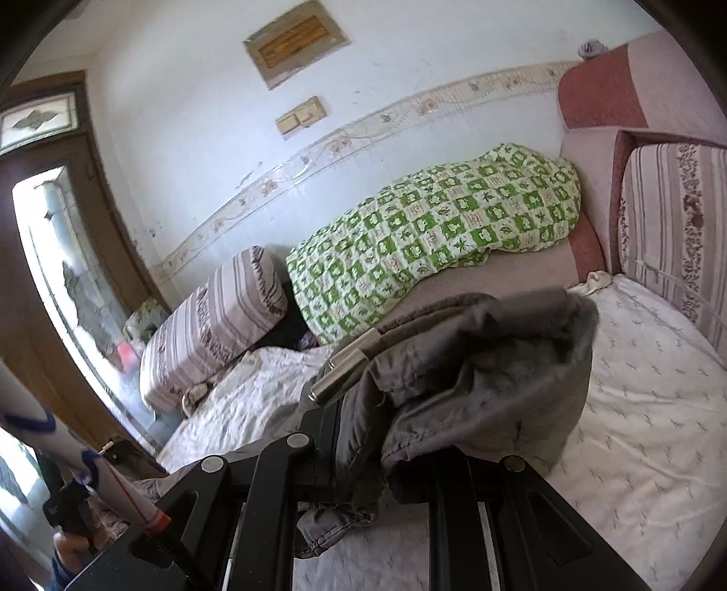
If I'm looking through this camera, how far away is point 270,283?
Answer:
about 81.1 cm
the depth at point 404,376?
Answer:
about 7.4 cm
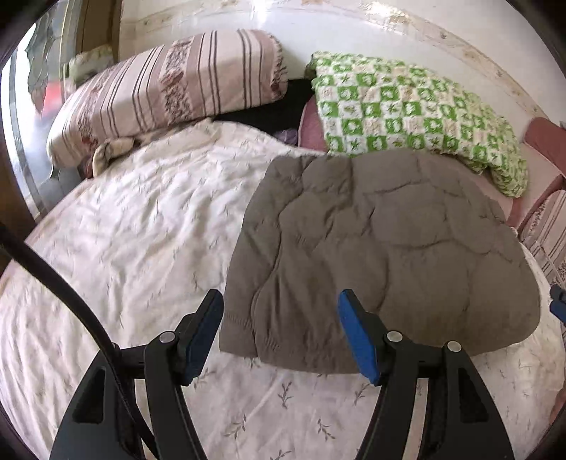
If I'm looking through this camera, how far away is point 107,309?
Answer:
about 18.2 cm
the depth at point 396,346?
Answer:
about 6.5 cm
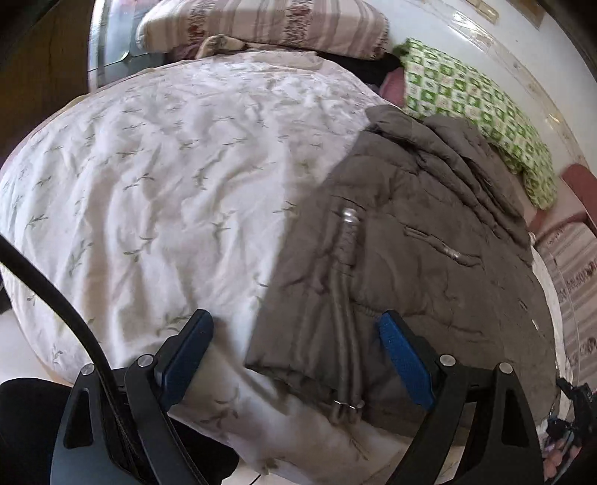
If I'm looking through this camera, how far away is point 133,102?
Answer:
about 19.9 cm
the depth at point 291,306?
Answer:
about 10.5 cm
